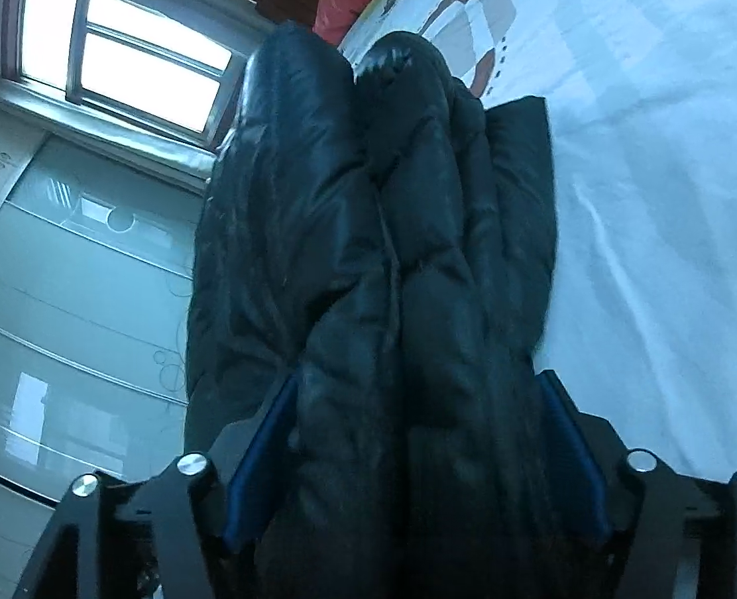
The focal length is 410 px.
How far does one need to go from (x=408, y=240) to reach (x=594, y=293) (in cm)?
6.7

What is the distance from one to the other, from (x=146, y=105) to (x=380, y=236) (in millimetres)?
2614

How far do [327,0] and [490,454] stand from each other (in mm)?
1346

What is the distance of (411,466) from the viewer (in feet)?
0.314

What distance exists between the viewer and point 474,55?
25.2 centimetres

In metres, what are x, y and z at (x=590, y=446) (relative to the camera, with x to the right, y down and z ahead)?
(0.046, 0.032, 0.074)

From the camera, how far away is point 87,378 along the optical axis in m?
1.666

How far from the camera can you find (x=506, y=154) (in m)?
0.154

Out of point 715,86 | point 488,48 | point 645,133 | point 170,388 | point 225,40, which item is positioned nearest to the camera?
point 715,86

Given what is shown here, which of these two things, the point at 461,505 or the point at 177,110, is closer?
the point at 461,505

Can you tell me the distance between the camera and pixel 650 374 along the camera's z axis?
9.7 centimetres

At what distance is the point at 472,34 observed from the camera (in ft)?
0.877

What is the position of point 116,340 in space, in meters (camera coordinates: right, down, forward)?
(-1.327, 0.228, 1.822)

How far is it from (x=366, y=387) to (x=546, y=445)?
0.048 meters

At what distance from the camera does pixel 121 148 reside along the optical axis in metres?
1.969

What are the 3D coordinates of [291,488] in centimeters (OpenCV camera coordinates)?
(-2.0, 4.7, 9.2)

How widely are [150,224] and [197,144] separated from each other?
55.8 cm

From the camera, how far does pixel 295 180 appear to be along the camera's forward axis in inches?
4.91

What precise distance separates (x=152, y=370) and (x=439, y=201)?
2.144 metres

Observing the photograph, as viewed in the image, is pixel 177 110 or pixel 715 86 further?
pixel 177 110

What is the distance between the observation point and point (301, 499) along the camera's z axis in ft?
0.294

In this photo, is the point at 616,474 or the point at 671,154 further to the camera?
the point at 671,154

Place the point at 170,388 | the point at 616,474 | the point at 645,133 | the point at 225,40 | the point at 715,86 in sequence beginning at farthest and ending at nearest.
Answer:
the point at 170,388, the point at 225,40, the point at 645,133, the point at 715,86, the point at 616,474
